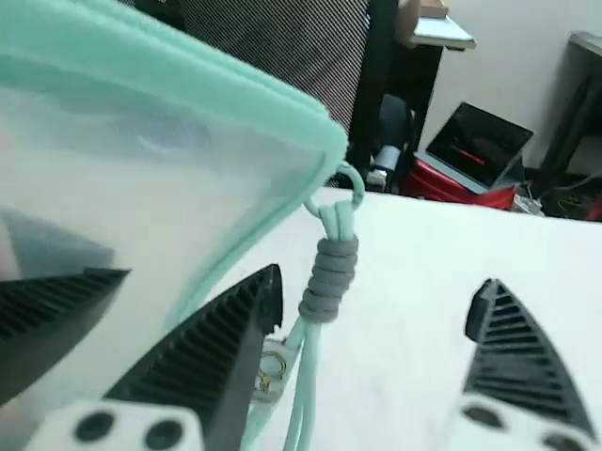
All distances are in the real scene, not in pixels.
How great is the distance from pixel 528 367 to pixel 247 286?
75 millimetres

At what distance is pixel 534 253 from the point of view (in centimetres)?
42.2

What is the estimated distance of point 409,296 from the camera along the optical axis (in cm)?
35.0

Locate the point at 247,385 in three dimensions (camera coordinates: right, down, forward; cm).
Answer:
(-1.6, 4.0, 10.6)

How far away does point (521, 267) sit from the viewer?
15.73 inches

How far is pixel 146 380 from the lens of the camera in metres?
0.088

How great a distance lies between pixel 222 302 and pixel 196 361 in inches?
0.88

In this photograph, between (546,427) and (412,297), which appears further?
(412,297)

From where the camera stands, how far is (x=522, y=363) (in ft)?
0.280

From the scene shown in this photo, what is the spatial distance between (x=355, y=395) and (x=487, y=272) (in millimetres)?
190

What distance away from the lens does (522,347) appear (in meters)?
0.091

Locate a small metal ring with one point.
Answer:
(268,367)

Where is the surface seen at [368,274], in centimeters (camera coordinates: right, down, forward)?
(5.0, 4.2, 36.6)

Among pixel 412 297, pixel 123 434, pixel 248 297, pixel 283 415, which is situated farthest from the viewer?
pixel 412 297

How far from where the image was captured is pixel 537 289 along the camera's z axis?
14.77 inches

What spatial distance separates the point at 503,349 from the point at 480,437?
0.026m

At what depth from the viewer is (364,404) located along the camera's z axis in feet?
0.866

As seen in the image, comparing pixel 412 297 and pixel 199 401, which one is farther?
pixel 412 297
